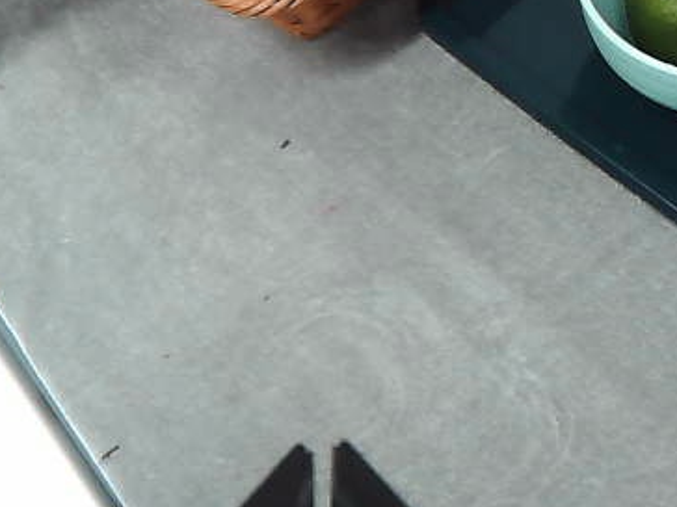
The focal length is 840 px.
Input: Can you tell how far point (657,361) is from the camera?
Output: around 12.3 inches
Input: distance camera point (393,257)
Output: around 14.0 inches
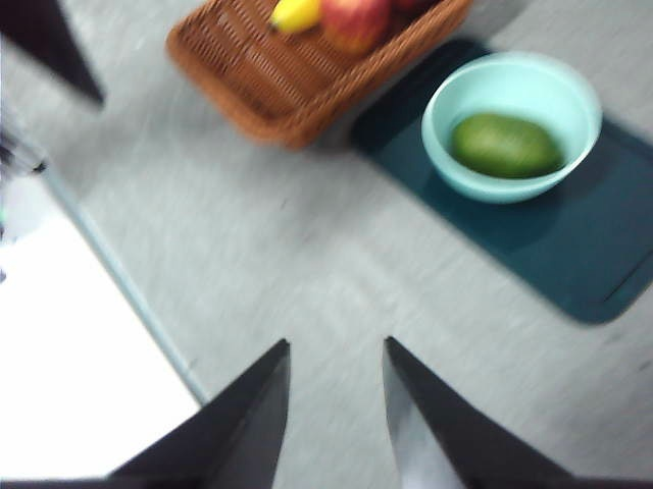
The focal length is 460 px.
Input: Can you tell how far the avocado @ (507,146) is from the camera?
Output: around 13.3 inches
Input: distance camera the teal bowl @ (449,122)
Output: around 15.2 inches
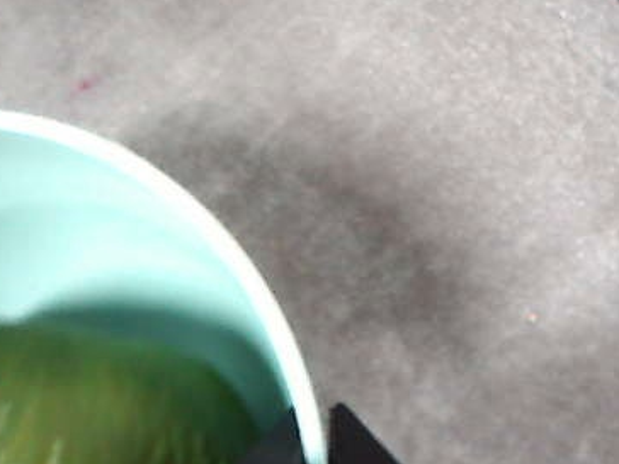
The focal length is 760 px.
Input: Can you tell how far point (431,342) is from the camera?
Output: around 6.0 inches
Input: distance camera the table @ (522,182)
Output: around 6.0 inches
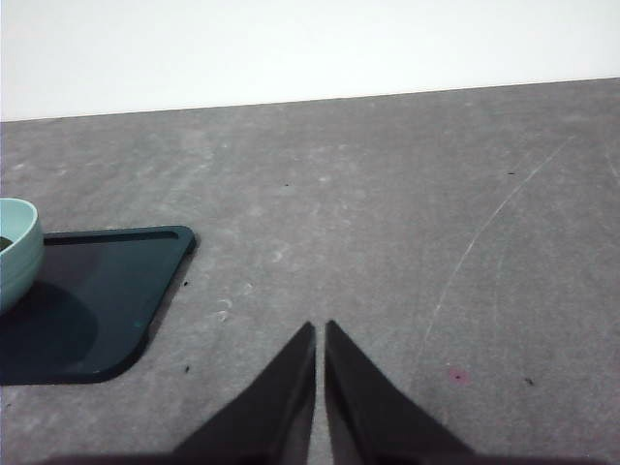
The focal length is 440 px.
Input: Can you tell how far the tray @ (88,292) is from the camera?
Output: around 13.1 inches
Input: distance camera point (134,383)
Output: around 10.3 inches
